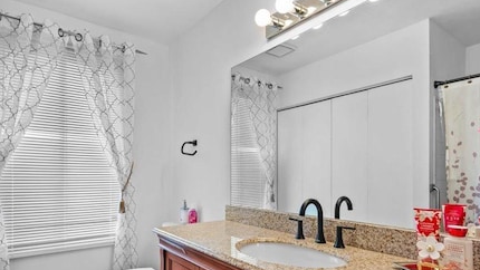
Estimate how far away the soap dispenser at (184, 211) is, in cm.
259.8
